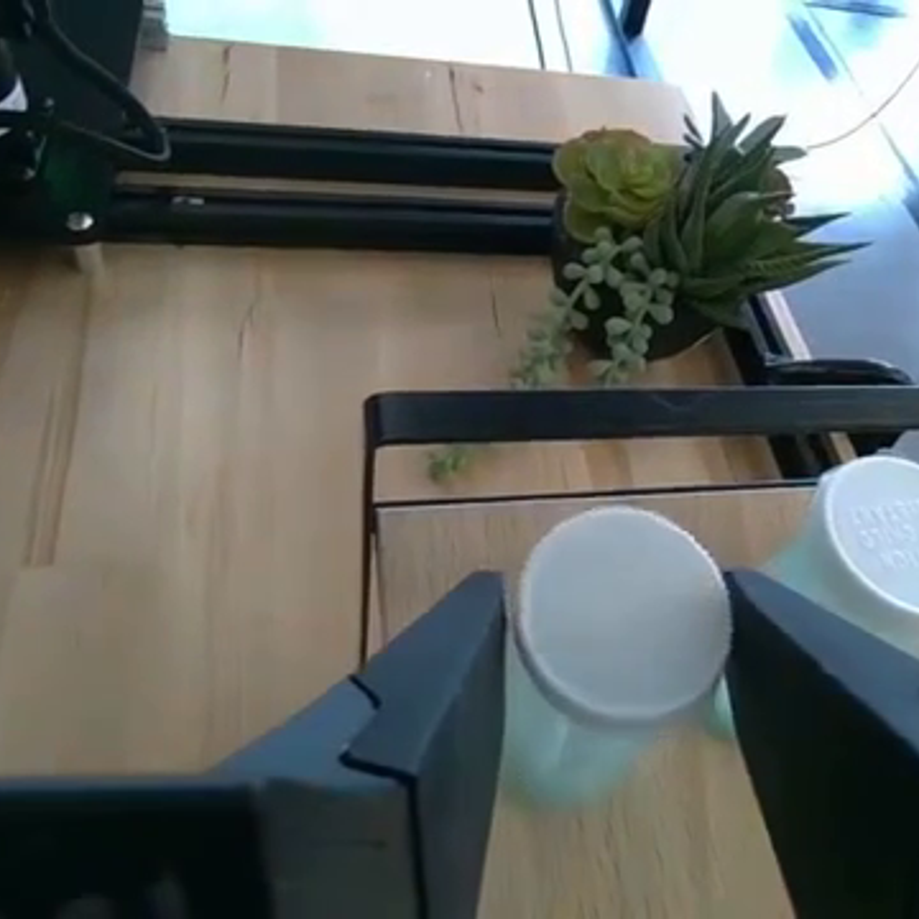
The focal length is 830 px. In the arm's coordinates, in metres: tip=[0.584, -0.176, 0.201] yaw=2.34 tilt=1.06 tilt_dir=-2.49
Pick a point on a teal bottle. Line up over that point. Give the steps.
Teal bottle: pixel (613, 649)
Going straight down, the gripper lands at: (626, 602)
Gap right in the image ~ -0.004 m
Gap up in the image ~ -0.010 m
Image right, in the arm's axes = (cos(yaw), sin(yaw)) = (cos(2.34), sin(2.34)) = (-0.696, 0.718)
Image up, in the arm's axes = (-sin(yaw), cos(yaw)) = (-0.718, -0.696)
Move = gap right * image right + gap up * image up = -0.004 * (-0.696, 0.718) + (-0.010) * (-0.718, -0.696) = (0.010, 0.004) m
Target = tip + move = (0.584, -0.176) + (0.010, 0.004) = (0.594, -0.172) m
Length of the move = sqrt(0.010**2 + 0.004**2) = 0.011 m
Lined up already (within 0.02 m)? 0.011 < 0.02, so yes
